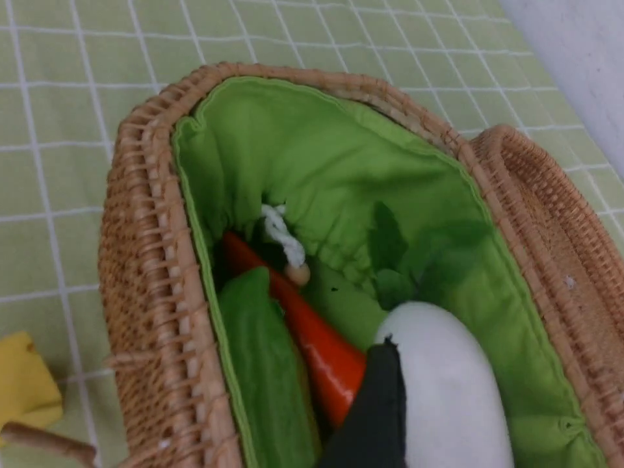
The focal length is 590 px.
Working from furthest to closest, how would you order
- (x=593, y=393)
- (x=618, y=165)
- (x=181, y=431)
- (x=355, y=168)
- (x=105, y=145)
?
(x=618, y=165), (x=105, y=145), (x=355, y=168), (x=593, y=393), (x=181, y=431)

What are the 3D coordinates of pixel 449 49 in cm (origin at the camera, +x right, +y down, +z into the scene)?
(13.2, -17.7, 56.5)

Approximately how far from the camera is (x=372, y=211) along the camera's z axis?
307 millimetres

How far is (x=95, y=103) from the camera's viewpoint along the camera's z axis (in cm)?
39.0

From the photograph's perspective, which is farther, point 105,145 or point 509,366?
point 105,145

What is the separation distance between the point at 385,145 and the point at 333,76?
1.60 inches

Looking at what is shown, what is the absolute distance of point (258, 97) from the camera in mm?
261

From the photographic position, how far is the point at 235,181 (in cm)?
29.1

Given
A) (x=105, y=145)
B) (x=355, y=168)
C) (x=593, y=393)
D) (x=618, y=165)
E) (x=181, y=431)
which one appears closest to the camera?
(x=181, y=431)

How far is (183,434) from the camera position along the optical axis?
17.8 centimetres

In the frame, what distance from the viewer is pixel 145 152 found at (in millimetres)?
225

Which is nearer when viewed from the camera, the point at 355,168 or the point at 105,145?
the point at 355,168

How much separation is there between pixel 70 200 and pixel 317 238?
0.476 ft

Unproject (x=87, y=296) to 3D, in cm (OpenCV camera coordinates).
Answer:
(-11.8, 3.3, 31.7)

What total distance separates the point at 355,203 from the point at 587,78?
372 millimetres

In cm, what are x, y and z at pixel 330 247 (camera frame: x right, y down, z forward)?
(1.0, 0.7, 32.2)

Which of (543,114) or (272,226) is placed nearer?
(272,226)

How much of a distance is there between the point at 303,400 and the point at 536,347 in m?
0.103

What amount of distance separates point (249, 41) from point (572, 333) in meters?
0.334

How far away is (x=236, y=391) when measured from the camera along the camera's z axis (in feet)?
0.629

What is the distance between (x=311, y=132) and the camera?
277 millimetres

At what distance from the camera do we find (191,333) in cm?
19.4

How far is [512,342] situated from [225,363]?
0.131 m
